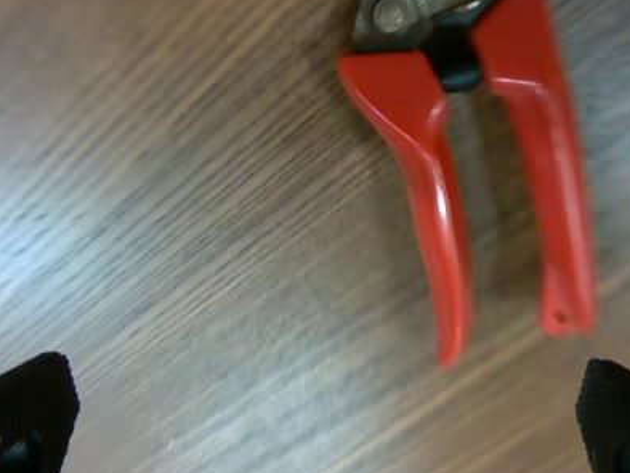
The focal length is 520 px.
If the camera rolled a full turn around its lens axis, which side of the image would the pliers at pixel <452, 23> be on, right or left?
right

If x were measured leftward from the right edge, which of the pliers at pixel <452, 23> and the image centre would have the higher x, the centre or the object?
the centre

